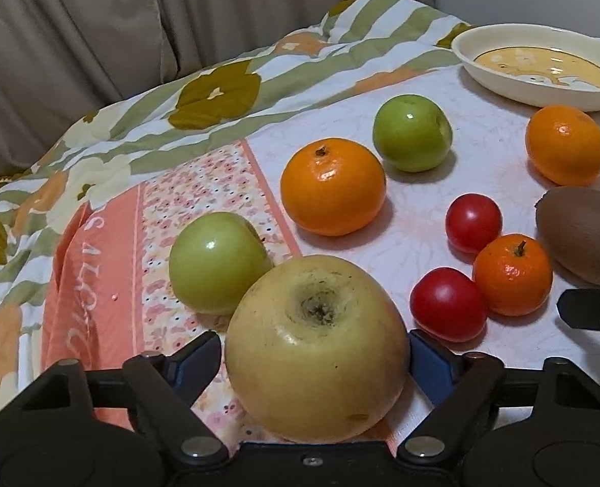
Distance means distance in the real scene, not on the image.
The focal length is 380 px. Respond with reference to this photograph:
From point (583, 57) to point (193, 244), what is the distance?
44.8 cm

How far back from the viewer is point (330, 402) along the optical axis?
112mm

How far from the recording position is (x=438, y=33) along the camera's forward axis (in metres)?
0.892

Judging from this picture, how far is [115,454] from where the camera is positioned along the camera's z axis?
0.176 ft

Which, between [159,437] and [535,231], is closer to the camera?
[159,437]

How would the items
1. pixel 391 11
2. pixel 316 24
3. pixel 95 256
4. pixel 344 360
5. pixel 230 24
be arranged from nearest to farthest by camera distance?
1. pixel 344 360
2. pixel 95 256
3. pixel 391 11
4. pixel 230 24
5. pixel 316 24

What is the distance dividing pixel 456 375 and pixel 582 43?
1.422 feet

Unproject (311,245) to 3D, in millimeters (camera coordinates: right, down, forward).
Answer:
(7, 1, 227)

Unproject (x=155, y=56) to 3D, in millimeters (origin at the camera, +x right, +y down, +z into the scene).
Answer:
(-462, -595, 1035)

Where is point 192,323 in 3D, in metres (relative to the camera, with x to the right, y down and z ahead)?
(-0.062, 0.046, 0.209)

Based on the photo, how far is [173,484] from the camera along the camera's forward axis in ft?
0.166

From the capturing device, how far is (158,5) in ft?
3.226

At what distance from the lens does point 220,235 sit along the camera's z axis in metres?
0.184

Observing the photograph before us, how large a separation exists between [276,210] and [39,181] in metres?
1.121

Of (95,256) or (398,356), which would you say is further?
(95,256)

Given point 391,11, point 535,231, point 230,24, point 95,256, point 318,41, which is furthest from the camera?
point 230,24

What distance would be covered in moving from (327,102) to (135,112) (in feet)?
2.045

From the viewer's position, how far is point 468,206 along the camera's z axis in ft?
0.589

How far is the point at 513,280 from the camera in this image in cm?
14.4

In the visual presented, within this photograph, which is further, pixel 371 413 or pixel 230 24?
pixel 230 24

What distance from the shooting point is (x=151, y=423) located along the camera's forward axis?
0.069 metres

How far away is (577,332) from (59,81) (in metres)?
1.440

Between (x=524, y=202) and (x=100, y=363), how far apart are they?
28.0 centimetres
